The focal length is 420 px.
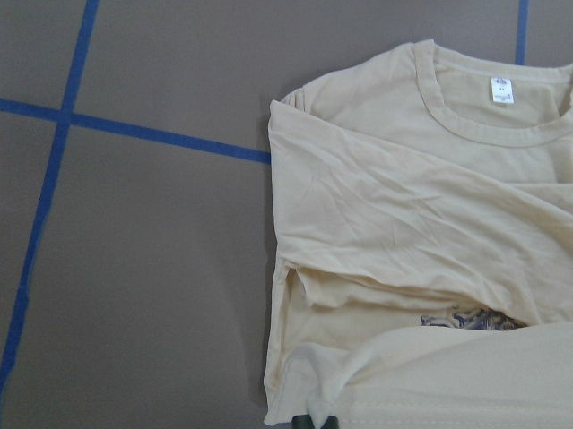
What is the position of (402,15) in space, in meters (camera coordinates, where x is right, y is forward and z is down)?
(0.110, 0.397, -0.190)

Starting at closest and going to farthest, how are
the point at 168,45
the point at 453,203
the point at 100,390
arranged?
1. the point at 100,390
2. the point at 168,45
3. the point at 453,203

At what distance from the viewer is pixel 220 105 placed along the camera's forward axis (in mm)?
362

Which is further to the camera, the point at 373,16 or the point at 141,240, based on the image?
the point at 373,16

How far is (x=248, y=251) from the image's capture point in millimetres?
353

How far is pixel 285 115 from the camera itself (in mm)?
365

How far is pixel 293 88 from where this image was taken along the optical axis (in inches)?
14.72

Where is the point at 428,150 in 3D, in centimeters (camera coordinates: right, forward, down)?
(13.0, 38.2, -5.8)

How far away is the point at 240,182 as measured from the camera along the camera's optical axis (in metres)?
0.358

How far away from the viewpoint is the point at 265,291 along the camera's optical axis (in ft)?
1.153

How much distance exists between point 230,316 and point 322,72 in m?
0.230

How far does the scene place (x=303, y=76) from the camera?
0.377 metres

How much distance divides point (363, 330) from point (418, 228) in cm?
10.3

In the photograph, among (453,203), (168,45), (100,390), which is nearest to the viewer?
(100,390)

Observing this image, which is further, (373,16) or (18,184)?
(373,16)

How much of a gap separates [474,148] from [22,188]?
15.44 inches

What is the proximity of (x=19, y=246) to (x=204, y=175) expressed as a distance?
0.507 ft

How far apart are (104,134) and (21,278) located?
0.131m

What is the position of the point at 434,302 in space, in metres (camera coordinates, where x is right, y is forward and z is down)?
(0.130, 0.367, 0.078)

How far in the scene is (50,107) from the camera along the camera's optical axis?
340 mm

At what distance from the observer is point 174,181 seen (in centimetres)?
34.9

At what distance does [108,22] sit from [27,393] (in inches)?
12.07

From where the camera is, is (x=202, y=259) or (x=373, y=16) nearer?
(x=202, y=259)
